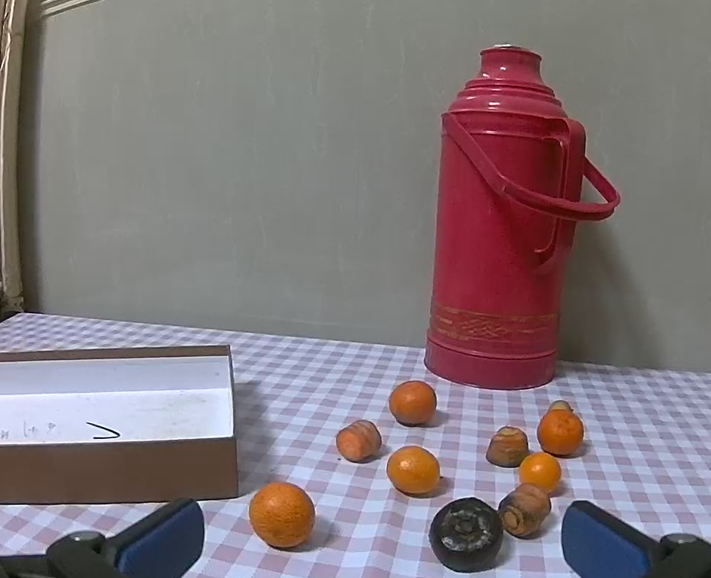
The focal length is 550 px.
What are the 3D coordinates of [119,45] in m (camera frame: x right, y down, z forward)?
(-0.373, -0.396, 0.766)

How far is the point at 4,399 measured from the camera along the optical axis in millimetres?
471

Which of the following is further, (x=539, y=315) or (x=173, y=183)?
(x=173, y=183)

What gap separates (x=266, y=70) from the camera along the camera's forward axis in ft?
2.37

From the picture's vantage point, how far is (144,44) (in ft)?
2.48

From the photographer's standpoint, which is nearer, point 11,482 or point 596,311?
point 11,482

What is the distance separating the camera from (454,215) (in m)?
0.57

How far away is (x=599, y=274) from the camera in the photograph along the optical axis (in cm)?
66.5

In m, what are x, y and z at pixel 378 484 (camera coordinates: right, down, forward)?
(0.015, 0.136, 0.371)

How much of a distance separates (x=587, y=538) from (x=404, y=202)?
2.044 ft

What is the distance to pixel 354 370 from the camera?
1.996ft

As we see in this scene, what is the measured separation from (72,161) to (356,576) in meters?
0.81

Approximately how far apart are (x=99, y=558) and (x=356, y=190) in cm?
67.0

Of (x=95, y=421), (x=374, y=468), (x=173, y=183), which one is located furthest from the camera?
(x=173, y=183)

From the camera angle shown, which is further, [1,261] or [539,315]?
[1,261]

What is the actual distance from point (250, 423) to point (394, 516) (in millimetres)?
180

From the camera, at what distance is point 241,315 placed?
2.583 feet

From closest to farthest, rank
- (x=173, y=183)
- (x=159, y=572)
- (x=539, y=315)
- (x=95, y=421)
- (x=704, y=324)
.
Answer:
(x=159, y=572), (x=95, y=421), (x=539, y=315), (x=704, y=324), (x=173, y=183)

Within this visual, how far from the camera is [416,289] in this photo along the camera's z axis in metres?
0.72

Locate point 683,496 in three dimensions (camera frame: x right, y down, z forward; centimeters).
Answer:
(24.7, 14.9, 34.3)

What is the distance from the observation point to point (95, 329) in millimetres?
735

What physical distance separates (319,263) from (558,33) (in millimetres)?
444

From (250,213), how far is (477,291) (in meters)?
0.35
